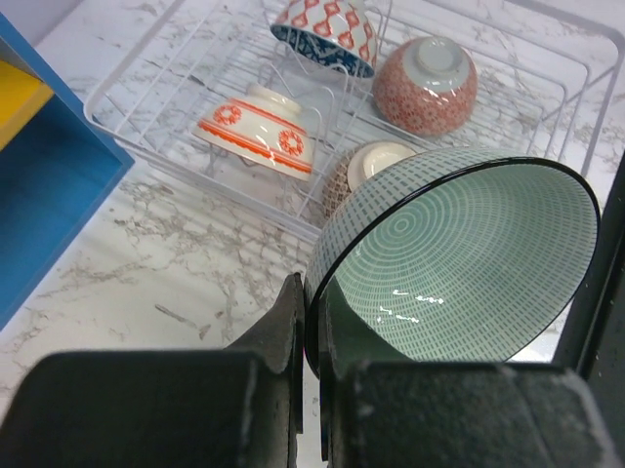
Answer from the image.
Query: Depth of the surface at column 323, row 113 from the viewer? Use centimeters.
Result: around 45.6 cm
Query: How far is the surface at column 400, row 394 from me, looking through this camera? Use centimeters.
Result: around 3.2 cm
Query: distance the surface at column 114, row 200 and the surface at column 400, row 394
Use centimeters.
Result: around 45.3 cm
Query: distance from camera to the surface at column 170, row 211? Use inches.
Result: around 16.3 in
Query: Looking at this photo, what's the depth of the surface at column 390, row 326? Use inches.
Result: around 6.9 in
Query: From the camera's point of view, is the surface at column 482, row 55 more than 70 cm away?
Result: no
